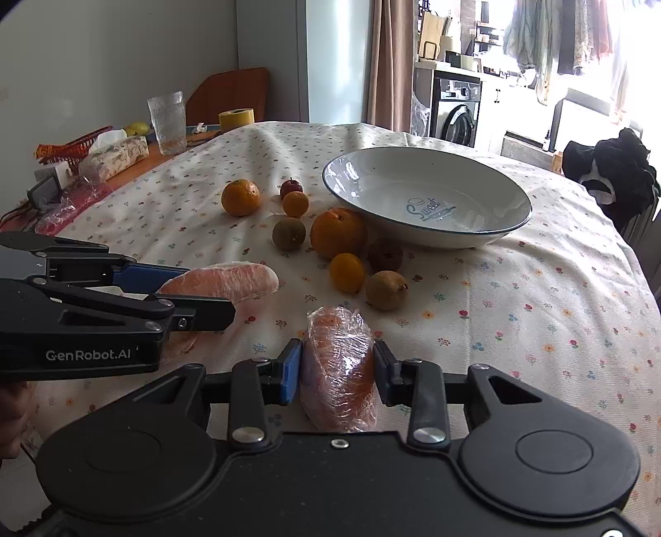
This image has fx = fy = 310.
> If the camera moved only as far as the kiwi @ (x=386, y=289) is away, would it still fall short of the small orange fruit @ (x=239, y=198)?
Yes
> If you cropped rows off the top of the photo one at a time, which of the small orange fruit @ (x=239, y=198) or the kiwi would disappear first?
The small orange fruit
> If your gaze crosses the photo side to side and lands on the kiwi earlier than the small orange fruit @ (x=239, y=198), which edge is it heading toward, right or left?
Left
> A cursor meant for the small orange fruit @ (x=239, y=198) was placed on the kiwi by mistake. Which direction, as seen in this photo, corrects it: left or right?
Left
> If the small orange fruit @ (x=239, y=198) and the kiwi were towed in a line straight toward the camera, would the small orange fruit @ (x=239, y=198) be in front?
No
